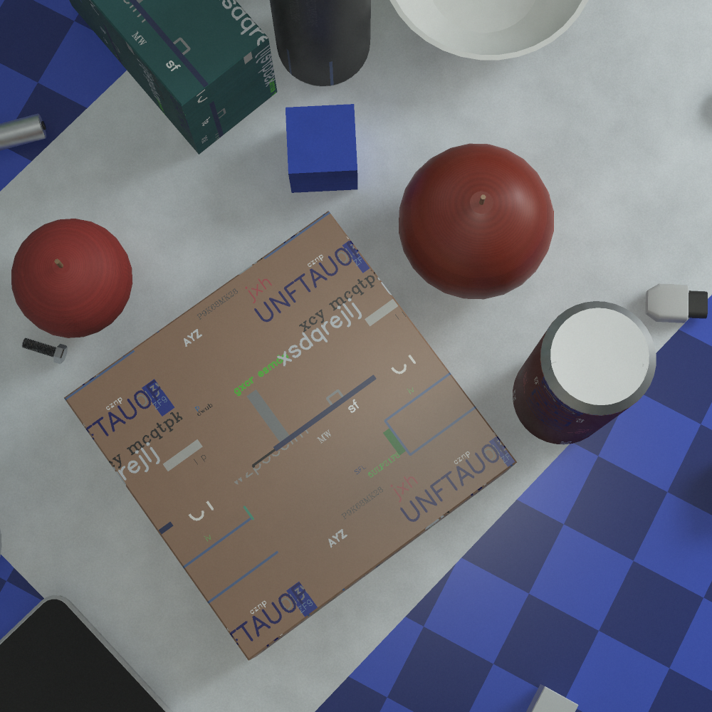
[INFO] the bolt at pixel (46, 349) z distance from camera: 0.794 m.
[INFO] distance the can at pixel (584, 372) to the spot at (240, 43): 0.247 m.
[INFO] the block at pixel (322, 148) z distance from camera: 0.782 m.
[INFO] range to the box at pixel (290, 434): 0.735 m.
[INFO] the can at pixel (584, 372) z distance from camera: 0.663 m.
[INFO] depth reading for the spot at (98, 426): 0.736 m.
